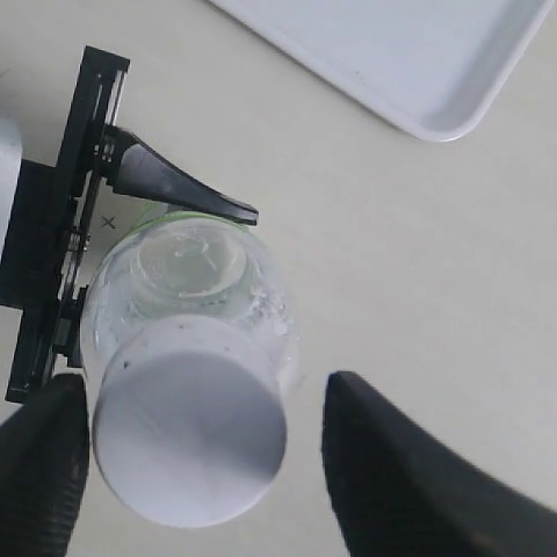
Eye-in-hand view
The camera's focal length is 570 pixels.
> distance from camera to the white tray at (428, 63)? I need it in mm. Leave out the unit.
352
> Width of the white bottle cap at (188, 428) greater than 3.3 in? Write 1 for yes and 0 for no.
0
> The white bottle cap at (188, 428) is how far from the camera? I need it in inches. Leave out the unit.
4.0
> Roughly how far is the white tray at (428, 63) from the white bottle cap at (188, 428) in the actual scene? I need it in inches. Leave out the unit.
12.7
